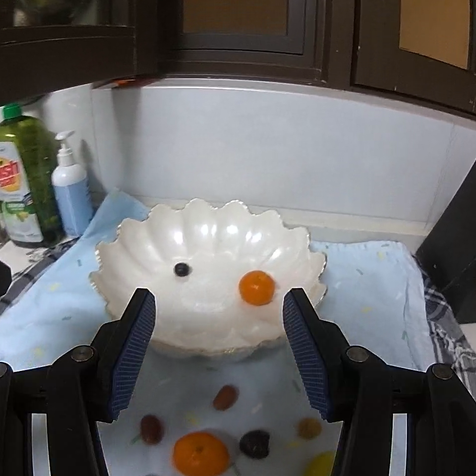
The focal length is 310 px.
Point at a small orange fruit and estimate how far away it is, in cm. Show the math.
Position in the image: (256, 288)
Endpoints: (238, 282), (274, 293)
Apparent span = sqrt((274 - 238)**2 + (293 - 282)**2) = 38 px
Real span ~ 4.6 cm
Distance = focal length * real span / apparent span = 310 * 4.6 / 38 = 37.5 cm
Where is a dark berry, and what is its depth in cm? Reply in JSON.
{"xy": [181, 269], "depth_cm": 41.7}
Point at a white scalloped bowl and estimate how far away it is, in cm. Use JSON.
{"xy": [210, 248], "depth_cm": 46.8}
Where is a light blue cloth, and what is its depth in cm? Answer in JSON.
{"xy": [41, 323], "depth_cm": 32.6}
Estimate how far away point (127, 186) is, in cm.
51.6
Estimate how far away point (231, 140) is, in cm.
45.3
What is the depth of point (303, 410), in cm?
24.7
